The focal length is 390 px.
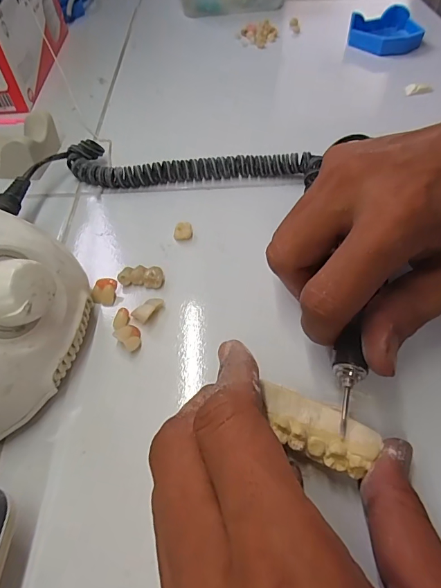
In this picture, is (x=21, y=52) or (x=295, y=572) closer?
(x=295, y=572)

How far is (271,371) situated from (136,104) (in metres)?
0.598

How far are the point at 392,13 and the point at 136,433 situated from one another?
1.669 ft

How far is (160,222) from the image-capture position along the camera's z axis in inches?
10.57

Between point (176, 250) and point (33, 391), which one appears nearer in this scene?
point (33, 391)

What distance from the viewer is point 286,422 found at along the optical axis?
0.170 m

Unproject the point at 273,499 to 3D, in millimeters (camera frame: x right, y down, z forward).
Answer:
(14, 53, 110)

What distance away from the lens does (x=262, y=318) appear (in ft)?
0.730

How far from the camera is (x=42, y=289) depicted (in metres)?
0.169

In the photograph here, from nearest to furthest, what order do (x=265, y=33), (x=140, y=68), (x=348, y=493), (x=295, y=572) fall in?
(x=295, y=572), (x=348, y=493), (x=265, y=33), (x=140, y=68)

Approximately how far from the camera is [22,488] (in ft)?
0.585

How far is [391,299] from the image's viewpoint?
17.5 centimetres

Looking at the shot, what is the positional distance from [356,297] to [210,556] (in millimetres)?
102

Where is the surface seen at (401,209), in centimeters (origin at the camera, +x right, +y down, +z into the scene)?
(7.3, -3.4, 15.1)

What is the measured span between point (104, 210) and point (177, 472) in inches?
7.85

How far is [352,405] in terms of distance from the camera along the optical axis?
0.193m

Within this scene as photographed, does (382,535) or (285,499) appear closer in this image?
(285,499)

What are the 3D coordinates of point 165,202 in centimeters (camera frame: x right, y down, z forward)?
(-4.0, -6.8, 27.8)

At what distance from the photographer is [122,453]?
0.188m

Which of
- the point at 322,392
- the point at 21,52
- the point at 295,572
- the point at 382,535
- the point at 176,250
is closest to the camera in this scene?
the point at 295,572

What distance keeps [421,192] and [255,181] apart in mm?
151

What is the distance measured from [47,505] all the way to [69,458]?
0.061 feet

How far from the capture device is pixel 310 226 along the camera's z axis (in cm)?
18.1
